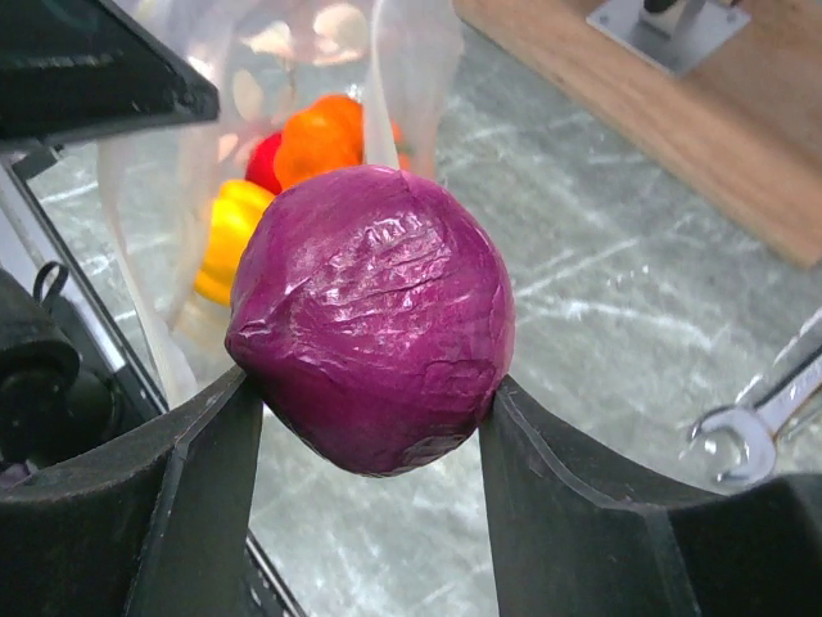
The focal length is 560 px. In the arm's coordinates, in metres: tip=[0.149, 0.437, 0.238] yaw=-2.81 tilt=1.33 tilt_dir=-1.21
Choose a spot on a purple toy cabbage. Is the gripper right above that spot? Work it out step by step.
Purple toy cabbage: pixel (373, 314)
Spot straight below the gripper: (372, 375)
Offset right in the picture ≈ 0.006 m
Offset up in the picture ≈ -0.001 m
Picture right, in the arm's axes = (cos(yaw), sin(yaw)) = (cos(-2.81), sin(-2.81)) = (-0.946, -0.326)
Picture up, in the arm's axes = (-sin(yaw), cos(yaw)) = (0.326, -0.946)
Move = offset right · picture right + offset up · picture up = 0.006 · (-0.946, -0.326) + (-0.001) · (0.326, -0.946) = (-0.006, -0.001) m
Target = tip + move = (0.149, 0.437) + (-0.006, -0.001) = (0.143, 0.436) m
Distance to move = √((-0.006)² + (-0.001)²) = 0.006 m
Lined up (within 0.02 m)? 0.006 < 0.02, so yes
